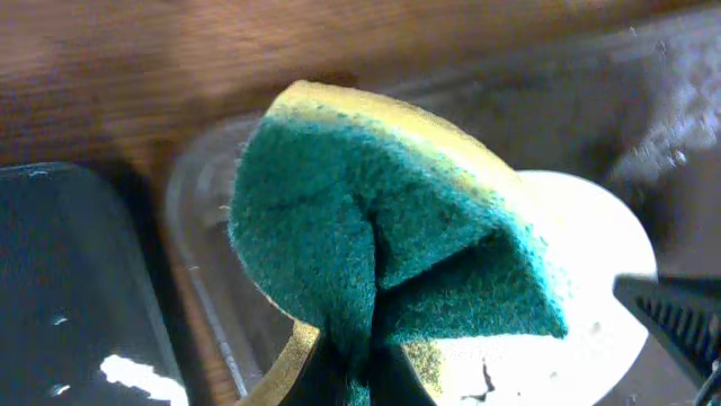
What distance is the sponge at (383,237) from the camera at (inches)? 3.1 in
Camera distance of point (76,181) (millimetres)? 196 mm
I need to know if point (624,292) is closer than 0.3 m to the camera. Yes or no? Yes
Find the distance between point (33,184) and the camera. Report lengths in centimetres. 19.5 cm
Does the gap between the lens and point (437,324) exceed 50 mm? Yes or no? Yes
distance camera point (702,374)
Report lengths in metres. 0.190 m
